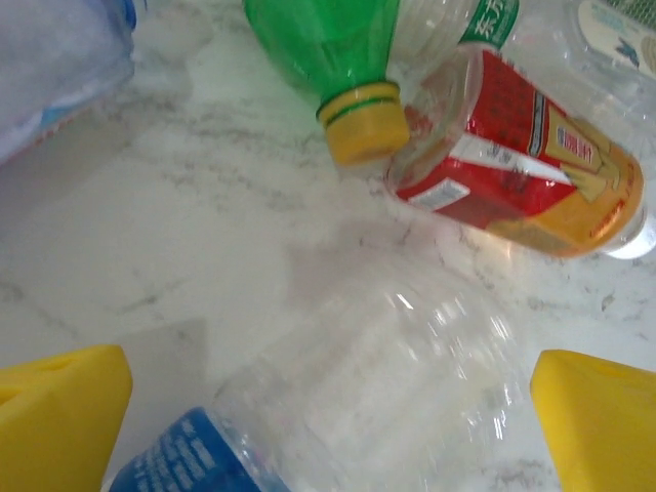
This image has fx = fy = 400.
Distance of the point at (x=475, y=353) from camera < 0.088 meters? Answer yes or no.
no
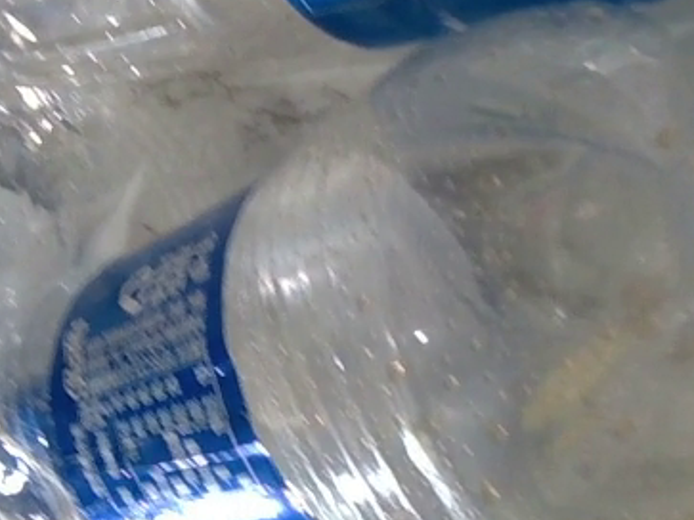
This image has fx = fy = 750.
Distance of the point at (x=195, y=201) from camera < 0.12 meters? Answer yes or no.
no
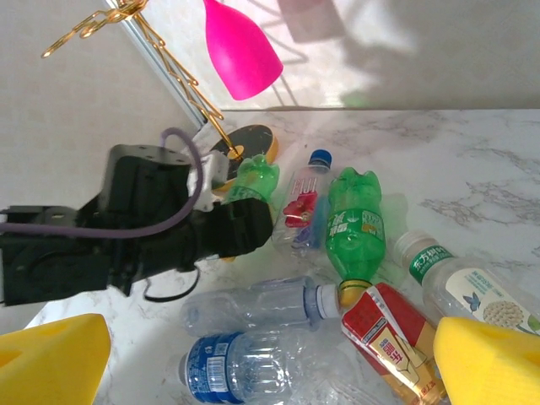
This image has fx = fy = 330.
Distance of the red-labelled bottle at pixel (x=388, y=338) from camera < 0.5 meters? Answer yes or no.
yes
